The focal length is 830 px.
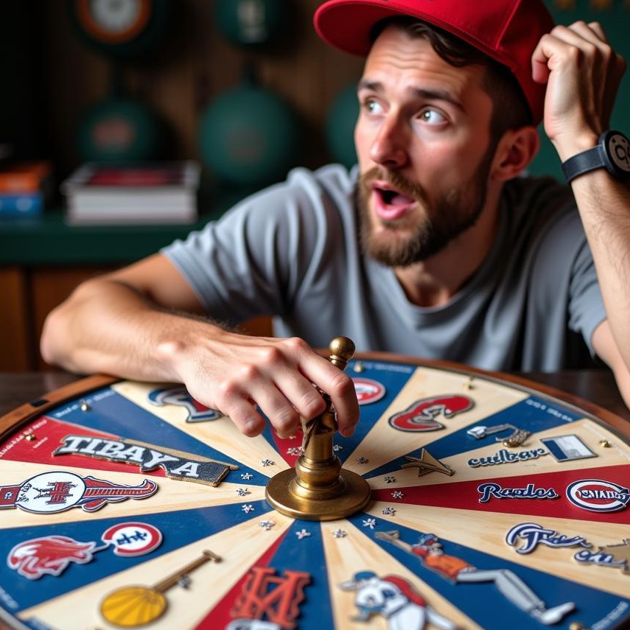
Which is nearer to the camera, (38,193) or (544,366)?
(544,366)

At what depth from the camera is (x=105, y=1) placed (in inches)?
116

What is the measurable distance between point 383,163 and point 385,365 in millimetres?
387

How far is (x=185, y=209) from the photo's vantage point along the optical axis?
272 cm

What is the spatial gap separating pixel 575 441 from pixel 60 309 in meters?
0.92

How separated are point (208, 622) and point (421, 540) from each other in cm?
24

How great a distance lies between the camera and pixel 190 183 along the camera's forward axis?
8.95ft

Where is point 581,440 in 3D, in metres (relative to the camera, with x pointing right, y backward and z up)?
(0.35, -1.06, -0.16)

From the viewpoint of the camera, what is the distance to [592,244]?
1.36m

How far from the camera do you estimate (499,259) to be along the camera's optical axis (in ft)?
5.58

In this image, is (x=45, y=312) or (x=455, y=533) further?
(x=45, y=312)

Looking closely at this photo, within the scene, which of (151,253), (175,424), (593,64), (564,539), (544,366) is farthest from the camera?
(151,253)

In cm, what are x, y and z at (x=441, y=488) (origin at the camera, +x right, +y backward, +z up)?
(15, -95, -20)

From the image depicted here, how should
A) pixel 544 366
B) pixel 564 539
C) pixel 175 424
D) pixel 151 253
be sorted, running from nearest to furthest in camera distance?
1. pixel 564 539
2. pixel 175 424
3. pixel 544 366
4. pixel 151 253

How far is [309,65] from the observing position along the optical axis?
10.4ft

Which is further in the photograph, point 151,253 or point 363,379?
point 151,253

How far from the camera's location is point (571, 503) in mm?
911

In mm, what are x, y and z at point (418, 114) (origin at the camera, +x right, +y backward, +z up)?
(188, -1501, 362)

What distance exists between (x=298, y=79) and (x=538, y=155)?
37.6 inches

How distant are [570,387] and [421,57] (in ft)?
2.09

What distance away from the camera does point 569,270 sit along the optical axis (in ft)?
5.38

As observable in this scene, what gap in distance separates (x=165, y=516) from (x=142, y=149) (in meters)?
2.40

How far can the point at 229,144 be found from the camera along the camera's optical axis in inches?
116
